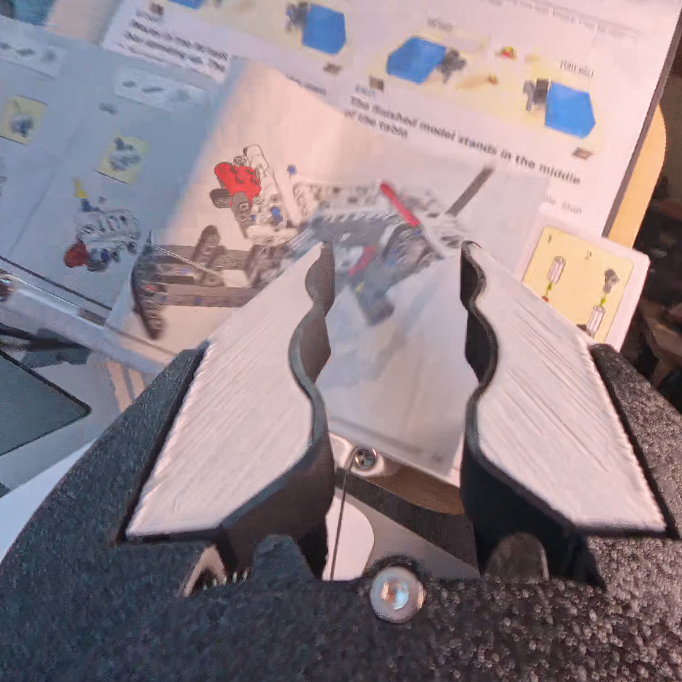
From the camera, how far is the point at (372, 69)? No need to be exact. 23 centimeters
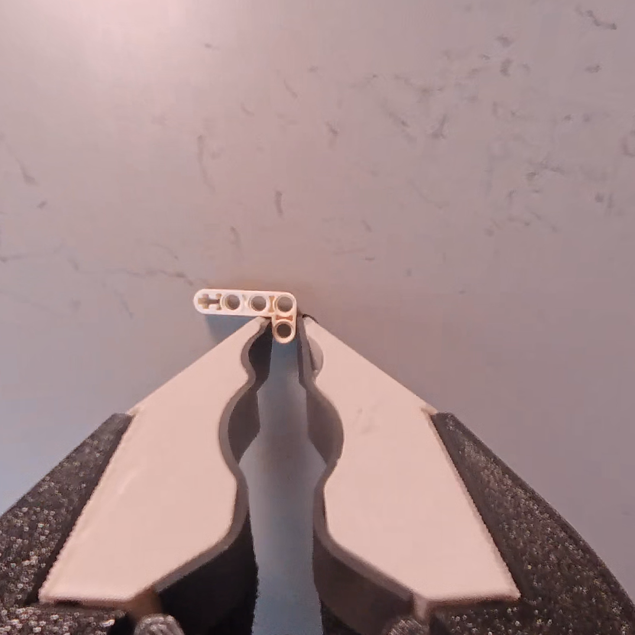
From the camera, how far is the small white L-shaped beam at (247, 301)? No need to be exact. 15 centimeters
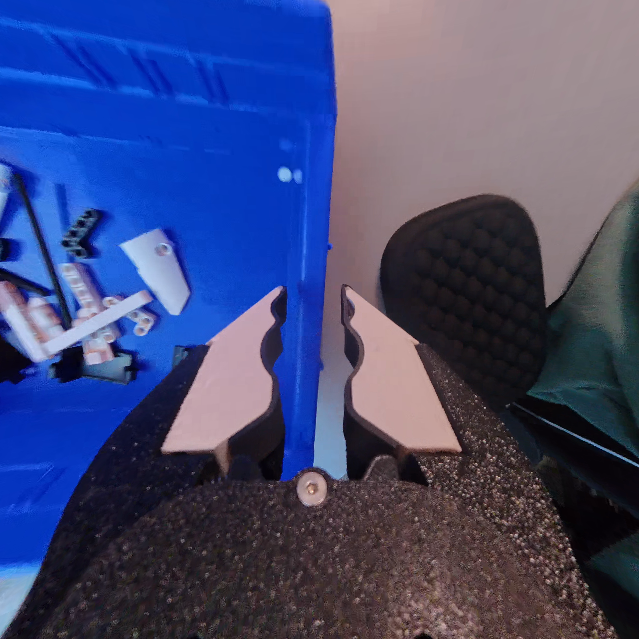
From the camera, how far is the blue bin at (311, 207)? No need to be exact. 14 centimeters
